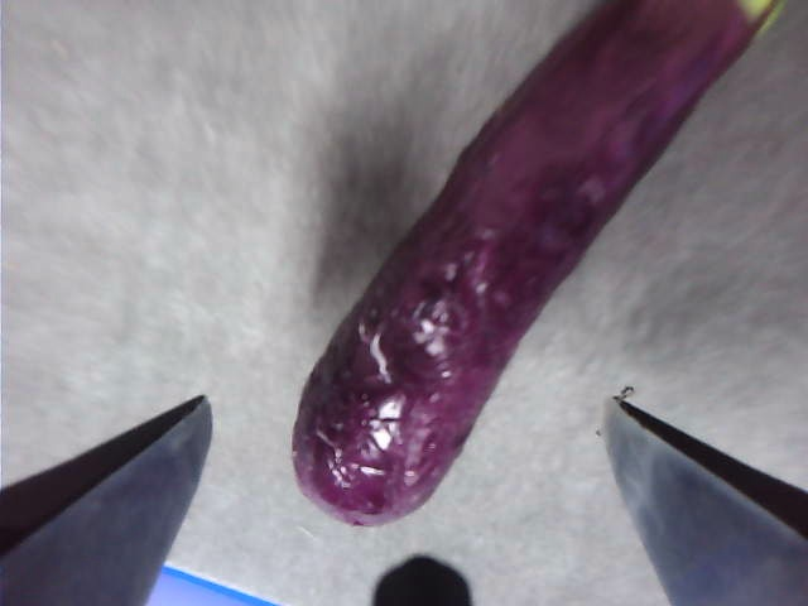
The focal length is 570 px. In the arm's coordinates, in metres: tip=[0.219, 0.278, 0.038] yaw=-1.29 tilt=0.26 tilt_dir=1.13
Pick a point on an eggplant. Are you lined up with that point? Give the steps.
Eggplant: at (399, 385)
Where the gripper would land: (413, 411)
Gap right in the picture ≈ 0.000 m
Gap up in the picture ≈ 0.011 m
Picture right, in the arm's axes = (cos(yaw), sin(yaw)) = (cos(-1.29), sin(-1.29)) = (0.277, -0.961)
Picture up, in the arm's axes = (-sin(yaw), cos(yaw)) = (0.961, 0.277)
Move = gap right × picture right + gap up × picture up = 0.000 × (0.277, -0.961) + 0.011 × (0.961, 0.277) = (0.011, 0.003) m
New position = tip + move = (0.219, 0.278) + (0.011, 0.003) = (0.230, 0.281) m
Length of the move = √(0.011² + 0.003²) = 0.011 m
Lined up (within 0.02 m)? 0.011 < 0.02, so yes
